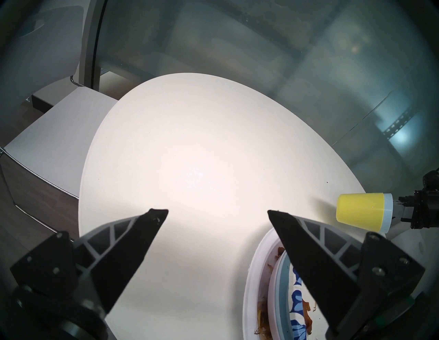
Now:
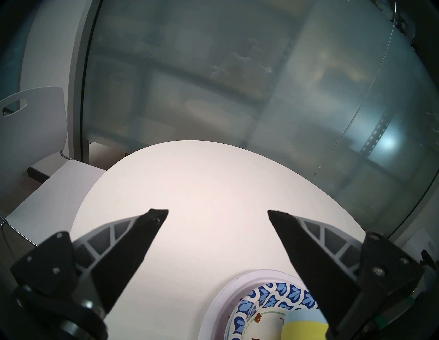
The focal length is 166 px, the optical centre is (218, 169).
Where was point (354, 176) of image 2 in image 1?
[370, 155]
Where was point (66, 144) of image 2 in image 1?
[77, 70]
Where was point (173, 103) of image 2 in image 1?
[202, 35]
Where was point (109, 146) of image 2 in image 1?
[123, 76]
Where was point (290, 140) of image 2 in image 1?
[321, 101]
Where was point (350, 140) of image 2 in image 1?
[378, 118]
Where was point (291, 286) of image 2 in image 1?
hidden
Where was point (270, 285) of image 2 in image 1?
hidden
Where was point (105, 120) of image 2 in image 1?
[121, 48]
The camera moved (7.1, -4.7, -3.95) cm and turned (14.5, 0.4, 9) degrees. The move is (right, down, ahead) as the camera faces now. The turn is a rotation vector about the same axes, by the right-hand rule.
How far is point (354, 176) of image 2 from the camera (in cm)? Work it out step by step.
In image 1: (370, 155)
Lens distortion: too large to triangulate
Estimated depth: about 94.7 cm
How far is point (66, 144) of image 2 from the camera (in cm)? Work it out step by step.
In image 1: (77, 70)
Lens distortion: too large to triangulate
Estimated depth: about 78.6 cm
